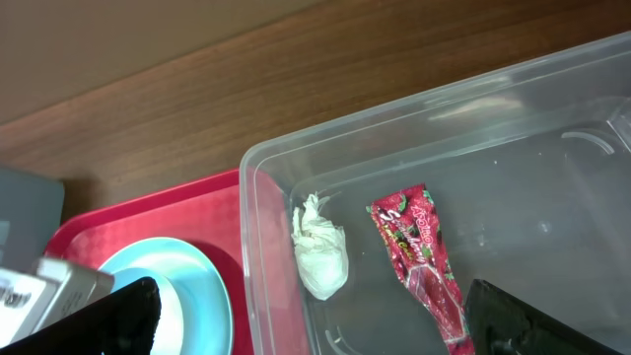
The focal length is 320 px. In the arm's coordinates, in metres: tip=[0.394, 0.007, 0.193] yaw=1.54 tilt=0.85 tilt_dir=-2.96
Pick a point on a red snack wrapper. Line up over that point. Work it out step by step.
Red snack wrapper: at (404, 215)
Spot straight below the gripper: (366, 305)
Offset right in the picture ≈ 0.040 m
Offset up in the picture ≈ 0.073 m
Picture right, in the arm's axes = (cos(yaw), sin(yaw)) = (cos(1.54), sin(1.54)) = (0.031, 1.000)
Picture up, in the arm's axes = (-sin(yaw), cos(yaw)) = (-1.000, 0.031)
Move = offset right · picture right + offset up · picture up = 0.040 · (0.031, 1.000) + 0.073 · (-1.000, 0.031) = (-0.072, 0.042) m
Goal = tip + move = (0.394, 0.007) + (-0.072, 0.042) = (0.322, 0.049) m
Distance to move = √((-0.072)² + 0.042²) = 0.083 m
Lined up to begin with (within 0.02 m)? 0.083 ≥ 0.02, so no
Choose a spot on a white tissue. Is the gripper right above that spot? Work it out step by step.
White tissue: at (318, 237)
Spot straight below the gripper: (366, 305)
Offset right in the picture ≈ -0.034 m
Offset up in the picture ≈ 0.053 m
Picture right, in the arm's axes = (cos(yaw), sin(yaw)) = (cos(1.54), sin(1.54)) = (0.031, 1.000)
Picture up, in the arm's axes = (-sin(yaw), cos(yaw)) = (-1.000, 0.031)
Move = offset right · picture right + offset up · picture up = -0.034 · (0.031, 1.000) + 0.053 · (-1.000, 0.031) = (-0.054, -0.032) m
Goal = tip + move = (0.394, 0.007) + (-0.054, -0.032) = (0.340, -0.025) m
Distance to move = √((-0.054)² + (-0.032)²) = 0.063 m
Lined up (within 0.02 m)? 0.063 ≥ 0.02, so no
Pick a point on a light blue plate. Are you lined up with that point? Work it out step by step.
Light blue plate: at (165, 255)
Spot straight below the gripper: (366, 305)
Offset right in the picture ≈ -0.206 m
Offset up in the picture ≈ 0.046 m
Picture right, in the arm's axes = (cos(yaw), sin(yaw)) = (cos(1.54), sin(1.54)) = (0.031, 1.000)
Picture up, in the arm's axes = (-sin(yaw), cos(yaw)) = (-1.000, 0.031)
Move = offset right · picture right + offset up · picture up = -0.206 · (0.031, 1.000) + 0.046 · (-1.000, 0.031) = (-0.052, -0.205) m
Goal = tip + move = (0.394, 0.007) + (-0.052, -0.205) = (0.342, -0.198) m
Distance to move = √((-0.052)² + (-0.205)²) = 0.211 m
Lined up (within 0.02 m)? 0.211 ≥ 0.02, so no
